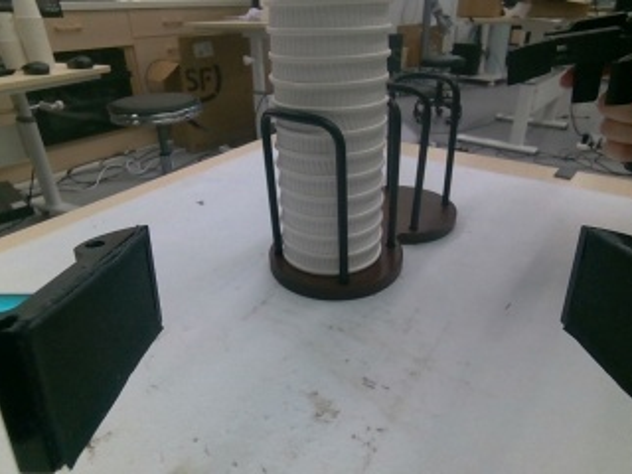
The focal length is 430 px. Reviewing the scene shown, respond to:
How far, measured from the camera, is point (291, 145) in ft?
0.92

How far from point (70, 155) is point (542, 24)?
265.9 centimetres

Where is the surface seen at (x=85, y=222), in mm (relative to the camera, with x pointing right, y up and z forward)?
(-230, 15, 429)

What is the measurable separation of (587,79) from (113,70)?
2.80m

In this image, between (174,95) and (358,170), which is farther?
(174,95)

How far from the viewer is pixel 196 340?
0.28 m

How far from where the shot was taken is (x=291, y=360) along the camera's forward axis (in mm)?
258

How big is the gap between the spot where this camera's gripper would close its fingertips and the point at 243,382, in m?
0.17

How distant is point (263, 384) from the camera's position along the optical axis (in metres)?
0.24

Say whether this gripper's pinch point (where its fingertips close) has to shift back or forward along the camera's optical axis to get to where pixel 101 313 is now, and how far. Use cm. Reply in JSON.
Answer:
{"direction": "back", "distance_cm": 4.4}

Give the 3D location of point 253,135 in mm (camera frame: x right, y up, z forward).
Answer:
(-412, 674, 2852)

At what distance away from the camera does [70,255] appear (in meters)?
0.37

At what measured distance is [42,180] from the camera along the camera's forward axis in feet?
5.83

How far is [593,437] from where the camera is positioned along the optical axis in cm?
20.8

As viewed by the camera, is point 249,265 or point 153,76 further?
point 153,76

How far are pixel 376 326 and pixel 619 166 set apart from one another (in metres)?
2.67

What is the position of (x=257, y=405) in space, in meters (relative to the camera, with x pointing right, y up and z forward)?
(-0.031, -0.091, 0.230)

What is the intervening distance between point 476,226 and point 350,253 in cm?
16.3

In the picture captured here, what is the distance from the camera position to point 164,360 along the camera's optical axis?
10.28 inches

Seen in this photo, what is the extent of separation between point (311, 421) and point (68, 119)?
2739mm

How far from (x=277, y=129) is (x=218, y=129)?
2548mm

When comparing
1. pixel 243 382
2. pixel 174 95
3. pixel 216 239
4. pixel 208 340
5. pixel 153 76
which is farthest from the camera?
pixel 153 76

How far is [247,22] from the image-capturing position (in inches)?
83.78

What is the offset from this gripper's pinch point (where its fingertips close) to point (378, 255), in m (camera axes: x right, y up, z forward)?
(0.037, -0.013, 0.223)

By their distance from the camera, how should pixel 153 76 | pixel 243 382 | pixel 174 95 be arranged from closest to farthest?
pixel 243 382, pixel 174 95, pixel 153 76

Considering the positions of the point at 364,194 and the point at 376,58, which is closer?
the point at 376,58

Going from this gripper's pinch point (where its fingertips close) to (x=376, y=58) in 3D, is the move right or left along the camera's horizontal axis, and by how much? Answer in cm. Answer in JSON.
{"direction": "right", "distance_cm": 2.4}
